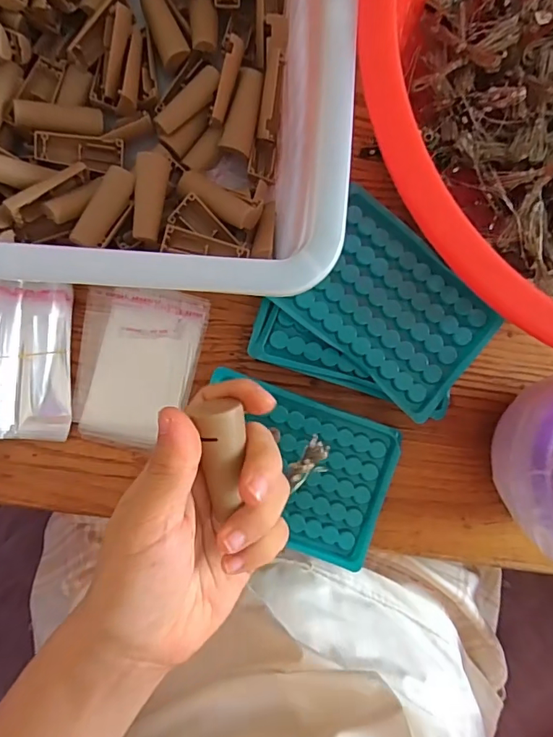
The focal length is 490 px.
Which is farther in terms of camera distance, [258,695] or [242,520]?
[258,695]

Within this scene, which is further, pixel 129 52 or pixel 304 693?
pixel 129 52

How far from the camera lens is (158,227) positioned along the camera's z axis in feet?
0.933

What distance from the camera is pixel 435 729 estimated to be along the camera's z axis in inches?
11.66

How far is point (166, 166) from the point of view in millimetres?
285

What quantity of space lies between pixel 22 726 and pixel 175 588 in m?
0.095

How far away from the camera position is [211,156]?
310 millimetres

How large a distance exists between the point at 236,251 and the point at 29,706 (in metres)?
0.239

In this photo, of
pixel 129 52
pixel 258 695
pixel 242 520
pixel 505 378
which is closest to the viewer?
pixel 242 520

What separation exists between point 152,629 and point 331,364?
0.183 metres

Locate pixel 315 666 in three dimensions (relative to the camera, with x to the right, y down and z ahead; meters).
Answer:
(0.021, 0.163, 0.266)

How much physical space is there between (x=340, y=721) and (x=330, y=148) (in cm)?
29.3

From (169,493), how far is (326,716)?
0.177 meters

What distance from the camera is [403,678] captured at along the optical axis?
30.5 cm

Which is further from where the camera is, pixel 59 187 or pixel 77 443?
pixel 77 443

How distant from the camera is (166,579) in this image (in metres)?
0.179

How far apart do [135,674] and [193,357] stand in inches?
7.17

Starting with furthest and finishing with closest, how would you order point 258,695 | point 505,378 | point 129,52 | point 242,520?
point 505,378
point 129,52
point 258,695
point 242,520

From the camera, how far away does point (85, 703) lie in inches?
7.90

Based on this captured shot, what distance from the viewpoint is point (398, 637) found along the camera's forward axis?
0.334 metres

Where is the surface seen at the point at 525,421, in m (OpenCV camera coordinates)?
(0.141, 0.030, 0.275)

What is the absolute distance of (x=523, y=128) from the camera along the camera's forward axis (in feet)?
0.981

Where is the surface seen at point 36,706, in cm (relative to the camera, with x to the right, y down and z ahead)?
(-9.9, 14.0, 20.1)
